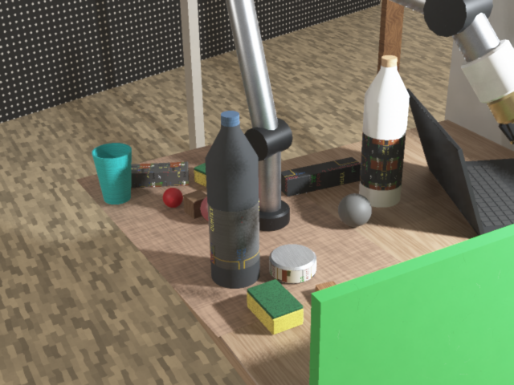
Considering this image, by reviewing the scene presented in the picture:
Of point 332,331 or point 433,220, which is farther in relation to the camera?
point 433,220

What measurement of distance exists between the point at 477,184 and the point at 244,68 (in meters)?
0.598

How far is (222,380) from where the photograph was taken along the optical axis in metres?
2.230

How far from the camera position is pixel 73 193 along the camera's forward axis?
333.4cm

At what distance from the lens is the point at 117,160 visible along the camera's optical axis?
150.5 centimetres

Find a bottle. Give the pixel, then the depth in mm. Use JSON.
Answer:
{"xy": [384, 136], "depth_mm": 1459}

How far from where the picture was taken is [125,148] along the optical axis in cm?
156.5

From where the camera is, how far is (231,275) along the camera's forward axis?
126.9 centimetres

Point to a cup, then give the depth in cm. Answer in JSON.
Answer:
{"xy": [114, 172], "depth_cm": 151.7}

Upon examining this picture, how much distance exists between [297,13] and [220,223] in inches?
183.68

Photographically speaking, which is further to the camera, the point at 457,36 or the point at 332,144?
the point at 332,144

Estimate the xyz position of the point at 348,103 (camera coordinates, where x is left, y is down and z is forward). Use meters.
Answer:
(-0.539, -0.520, 4.285)

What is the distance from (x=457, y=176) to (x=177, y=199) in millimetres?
566

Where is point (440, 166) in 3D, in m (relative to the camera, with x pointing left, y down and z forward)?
(-0.386, -0.055, 1.538)

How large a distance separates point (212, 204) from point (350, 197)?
0.337 m

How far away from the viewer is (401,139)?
147.5 centimetres

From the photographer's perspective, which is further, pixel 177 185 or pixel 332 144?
pixel 332 144

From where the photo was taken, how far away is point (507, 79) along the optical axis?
0.967 metres

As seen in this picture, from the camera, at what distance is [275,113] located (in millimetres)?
1379
